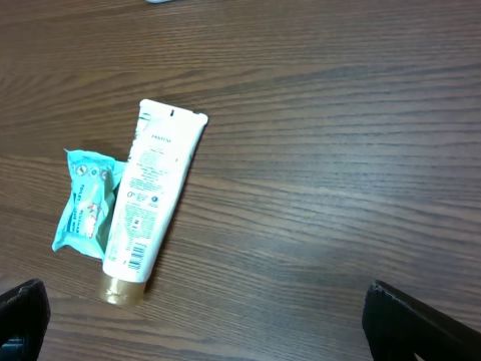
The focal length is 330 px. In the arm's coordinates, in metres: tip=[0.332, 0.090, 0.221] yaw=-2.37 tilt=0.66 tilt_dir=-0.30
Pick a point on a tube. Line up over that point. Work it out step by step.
Tube: at (170, 126)
Going straight down, the gripper lands at: (290, 248)
Gap right in the image: about -0.119 m
Gap up in the image: about 0.126 m
Image right, in the arm's axes = (cos(yaw), sin(yaw)) = (cos(-2.37), sin(-2.37)) = (-0.717, -0.697)
Image up, in the arm's axes = (-sin(yaw), cos(yaw)) = (0.697, -0.717)
Move = gap right * image right + gap up * image up = -0.119 * (-0.717, -0.697) + 0.126 * (0.697, -0.717) = (0.173, -0.007) m
Goal = tip + move = (0.332, 0.090) + (0.173, -0.007) = (0.505, 0.083) m
Length of the move = sqrt(0.173^2 + (-0.007)^2) = 0.173 m
Lined up already (within 0.02 m)? 0.173 >= 0.02, so no
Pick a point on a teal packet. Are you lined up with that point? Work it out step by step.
Teal packet: at (97, 169)
Going straight down, the gripper lands at: (290, 248)
Gap right in the image: about -0.210 m
Gap up in the image: about 0.083 m
Image right, in the arm's axes = (cos(yaw), sin(yaw)) = (cos(-2.37), sin(-2.37)) = (-0.717, -0.697)
Image up, in the arm's axes = (-sin(yaw), cos(yaw)) = (0.697, -0.717)
Move = gap right * image right + gap up * image up = -0.210 * (-0.717, -0.697) + 0.083 * (0.697, -0.717) = (0.208, 0.087) m
Goal = tip + move = (0.332, 0.090) + (0.208, 0.087) = (0.540, 0.177) m
Length of the move = sqrt(0.208^2 + 0.087^2) = 0.225 m
Lined up (within 0.02 m)? 0.225 >= 0.02, so no
